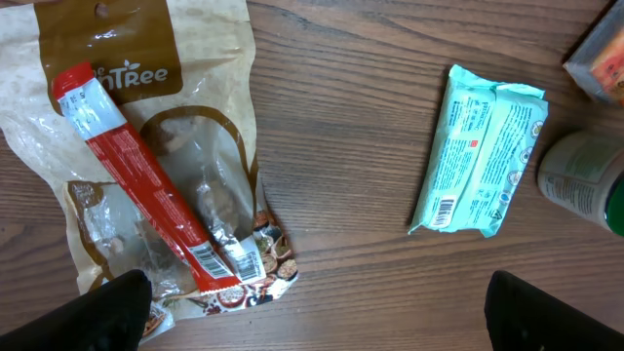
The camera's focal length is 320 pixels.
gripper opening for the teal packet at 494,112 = 2.8 inches
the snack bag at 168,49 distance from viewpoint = 7.0 inches
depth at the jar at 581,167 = 8.9 inches
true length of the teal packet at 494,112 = 4.6 inches
